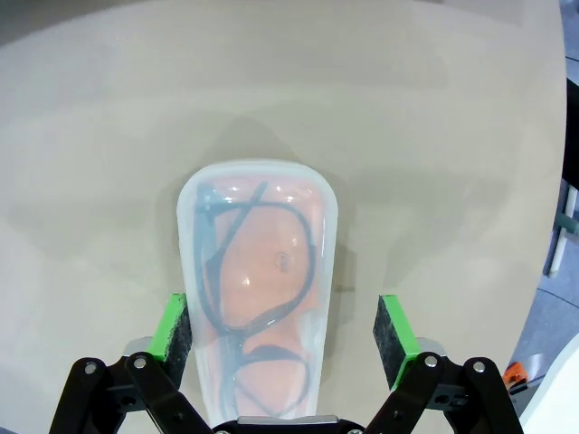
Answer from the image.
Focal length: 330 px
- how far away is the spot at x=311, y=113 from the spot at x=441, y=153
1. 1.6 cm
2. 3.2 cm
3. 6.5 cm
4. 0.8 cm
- 3
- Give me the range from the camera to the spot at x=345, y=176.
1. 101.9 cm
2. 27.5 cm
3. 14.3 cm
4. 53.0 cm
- 3
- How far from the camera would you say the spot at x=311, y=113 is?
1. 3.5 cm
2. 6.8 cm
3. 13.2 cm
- 3
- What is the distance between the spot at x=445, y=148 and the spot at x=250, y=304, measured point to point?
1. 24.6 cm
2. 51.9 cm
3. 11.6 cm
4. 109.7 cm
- 3
